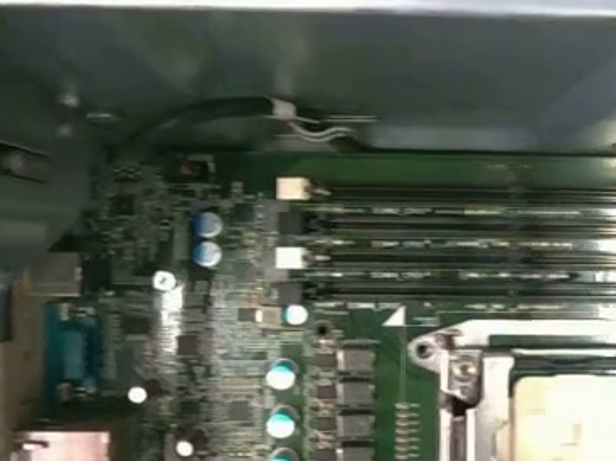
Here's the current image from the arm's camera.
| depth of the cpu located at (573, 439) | 201 millimetres |
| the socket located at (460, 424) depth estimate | 207 millimetres |
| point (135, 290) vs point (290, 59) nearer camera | Point (290, 59) |
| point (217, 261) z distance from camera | 211 millimetres |
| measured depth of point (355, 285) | 214 millimetres |
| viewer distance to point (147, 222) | 222 millimetres |
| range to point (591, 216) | 209 millimetres |
